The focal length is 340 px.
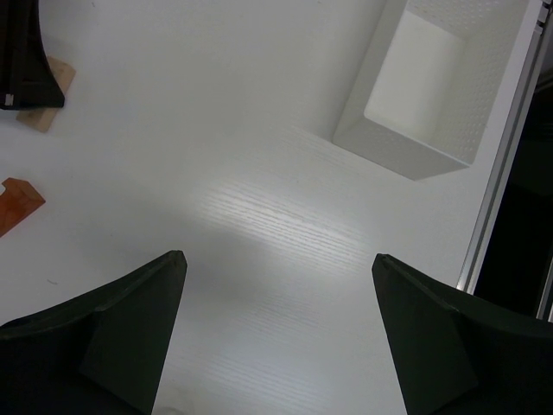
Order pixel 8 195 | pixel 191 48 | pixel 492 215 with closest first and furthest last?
pixel 8 195 < pixel 191 48 < pixel 492 215

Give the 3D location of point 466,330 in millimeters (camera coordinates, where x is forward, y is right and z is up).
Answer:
(74, 40, -26)

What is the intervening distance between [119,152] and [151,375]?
31.5cm

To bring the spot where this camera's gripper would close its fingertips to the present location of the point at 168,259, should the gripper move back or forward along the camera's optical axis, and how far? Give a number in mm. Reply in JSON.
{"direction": "back", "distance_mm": 19}

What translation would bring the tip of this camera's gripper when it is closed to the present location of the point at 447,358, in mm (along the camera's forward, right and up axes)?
(-66, 43, -14)

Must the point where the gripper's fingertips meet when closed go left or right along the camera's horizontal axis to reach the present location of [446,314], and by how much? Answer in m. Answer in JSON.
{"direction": "right", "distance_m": 0.043}

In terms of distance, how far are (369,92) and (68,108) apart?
0.316 metres

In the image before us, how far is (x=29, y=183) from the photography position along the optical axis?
1.164 ft

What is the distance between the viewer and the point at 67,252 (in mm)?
358

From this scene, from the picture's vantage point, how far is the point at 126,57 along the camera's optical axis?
0.375m

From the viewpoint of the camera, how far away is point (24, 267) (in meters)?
0.351

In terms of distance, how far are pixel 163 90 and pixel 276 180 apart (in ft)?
0.532

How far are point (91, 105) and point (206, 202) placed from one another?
0.538ft

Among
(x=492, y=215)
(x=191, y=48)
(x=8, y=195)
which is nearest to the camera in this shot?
(x=8, y=195)

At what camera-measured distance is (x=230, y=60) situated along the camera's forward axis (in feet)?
1.287

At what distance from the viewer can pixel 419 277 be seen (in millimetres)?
109

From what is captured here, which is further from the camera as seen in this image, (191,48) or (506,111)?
(506,111)

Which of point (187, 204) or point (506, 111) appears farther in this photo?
point (506, 111)

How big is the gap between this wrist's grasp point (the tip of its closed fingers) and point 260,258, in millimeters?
243

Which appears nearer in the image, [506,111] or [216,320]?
[216,320]

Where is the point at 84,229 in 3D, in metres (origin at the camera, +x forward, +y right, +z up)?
(0.362, -0.213, -0.019)

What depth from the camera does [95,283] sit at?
0.361m

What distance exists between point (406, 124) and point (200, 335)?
35.0 centimetres

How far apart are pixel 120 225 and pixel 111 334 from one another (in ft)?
1.024

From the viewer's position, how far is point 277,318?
389 mm

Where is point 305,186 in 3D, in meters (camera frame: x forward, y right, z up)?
(0.400, 0.027, 0.030)

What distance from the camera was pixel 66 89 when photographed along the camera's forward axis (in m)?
0.361
